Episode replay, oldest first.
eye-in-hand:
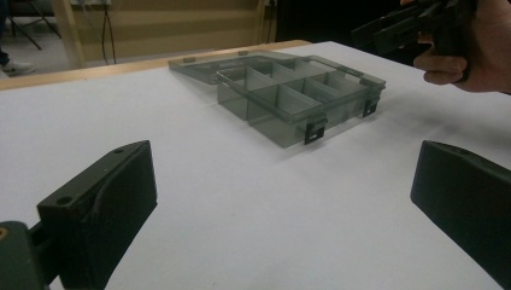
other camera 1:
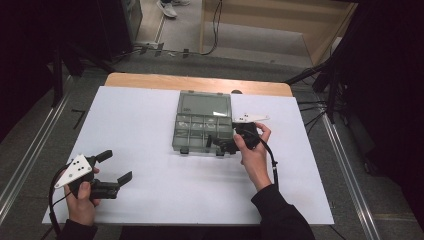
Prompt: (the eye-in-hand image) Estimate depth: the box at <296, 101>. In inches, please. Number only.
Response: 11.7

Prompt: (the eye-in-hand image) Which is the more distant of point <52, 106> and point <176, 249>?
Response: point <52, 106>

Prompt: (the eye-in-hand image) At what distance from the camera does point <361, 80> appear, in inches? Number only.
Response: 14.7

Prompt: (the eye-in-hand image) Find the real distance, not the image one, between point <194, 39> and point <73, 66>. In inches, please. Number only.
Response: 28.7

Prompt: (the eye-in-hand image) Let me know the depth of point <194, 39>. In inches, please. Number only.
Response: 64.3

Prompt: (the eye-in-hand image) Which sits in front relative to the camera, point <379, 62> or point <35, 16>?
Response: point <379, 62>

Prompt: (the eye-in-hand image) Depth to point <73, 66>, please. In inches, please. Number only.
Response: 60.6

